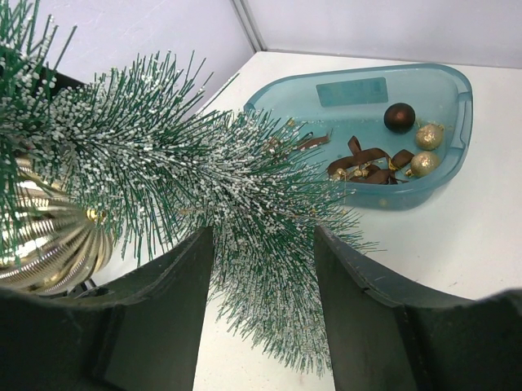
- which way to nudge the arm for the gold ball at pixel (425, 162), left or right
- The gold ball at pixel (425, 162)? right.
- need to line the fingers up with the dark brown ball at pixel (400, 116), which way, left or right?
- Easy: right.
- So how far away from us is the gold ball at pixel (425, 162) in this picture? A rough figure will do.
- Roughly 17 in from the viewpoint.
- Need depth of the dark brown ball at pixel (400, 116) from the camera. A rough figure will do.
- The dark brown ball at pixel (400, 116) sits about 20 in away.
